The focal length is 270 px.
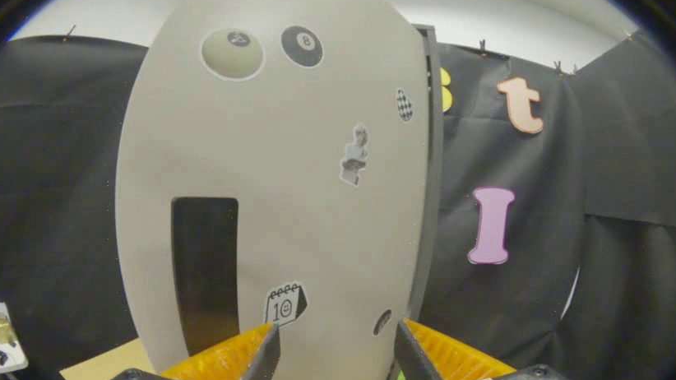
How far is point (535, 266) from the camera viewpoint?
0.752 meters

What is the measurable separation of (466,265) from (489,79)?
0.806 meters

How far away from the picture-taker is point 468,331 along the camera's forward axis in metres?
0.808

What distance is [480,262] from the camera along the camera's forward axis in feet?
2.680

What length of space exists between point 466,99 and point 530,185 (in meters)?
0.414

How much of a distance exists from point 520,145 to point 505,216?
11.68 inches

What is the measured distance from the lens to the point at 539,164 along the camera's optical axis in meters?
0.766

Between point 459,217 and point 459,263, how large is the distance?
0.184m

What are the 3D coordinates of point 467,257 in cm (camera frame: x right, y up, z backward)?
(45.3, -25.3, -83.1)

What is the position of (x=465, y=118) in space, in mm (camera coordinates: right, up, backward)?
(449, 304, -854)

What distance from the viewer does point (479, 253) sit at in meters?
0.819

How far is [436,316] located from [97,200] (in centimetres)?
148.8

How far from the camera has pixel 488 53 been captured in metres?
0.841

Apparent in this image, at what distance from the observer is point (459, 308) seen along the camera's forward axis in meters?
0.826

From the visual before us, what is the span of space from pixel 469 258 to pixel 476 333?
0.364m

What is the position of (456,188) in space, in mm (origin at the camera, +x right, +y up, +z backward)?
(398, 16, -854)

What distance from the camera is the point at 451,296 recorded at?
0.836 meters

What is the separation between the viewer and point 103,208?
2.728ft
